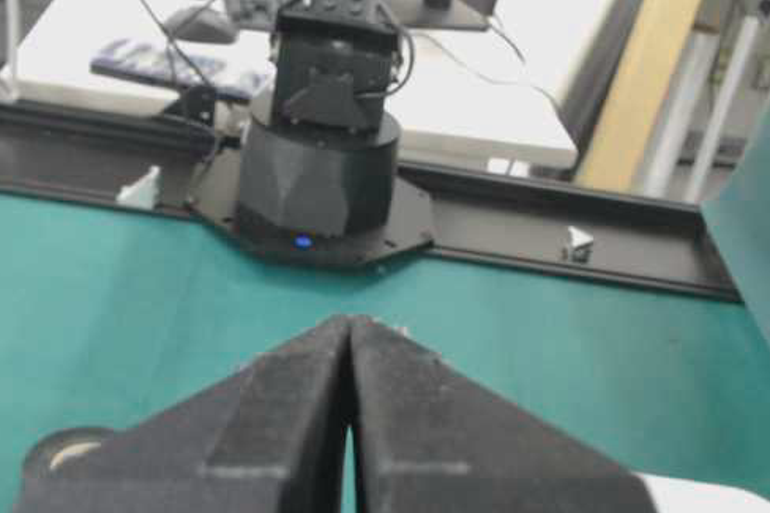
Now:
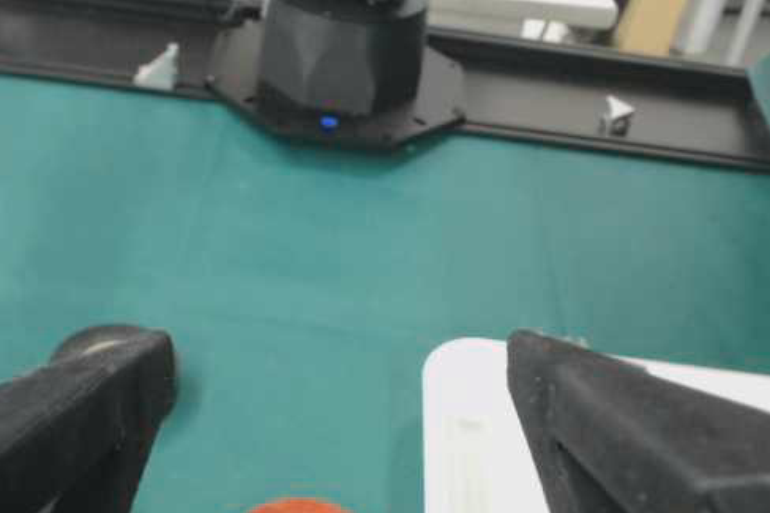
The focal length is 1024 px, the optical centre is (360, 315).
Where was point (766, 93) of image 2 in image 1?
[718, 228]
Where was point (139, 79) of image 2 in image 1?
[121, 199]
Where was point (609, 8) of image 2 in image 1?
[570, 150]
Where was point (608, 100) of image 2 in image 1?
[569, 230]
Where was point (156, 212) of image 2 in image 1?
[134, 322]
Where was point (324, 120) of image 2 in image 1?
[298, 240]
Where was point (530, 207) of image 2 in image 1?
[497, 326]
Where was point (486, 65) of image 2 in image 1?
[454, 195]
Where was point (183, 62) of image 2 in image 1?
[164, 185]
